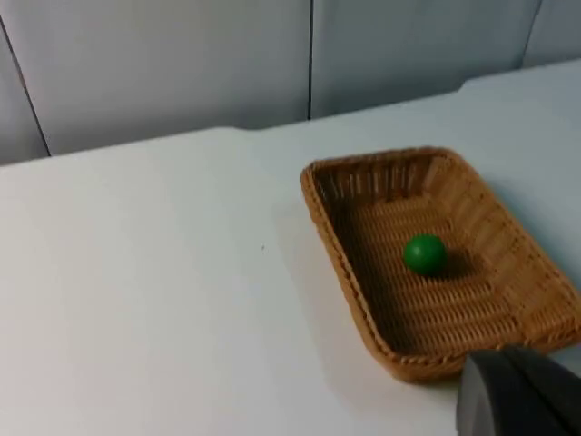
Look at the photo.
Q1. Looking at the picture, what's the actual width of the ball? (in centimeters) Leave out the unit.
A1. 4.3

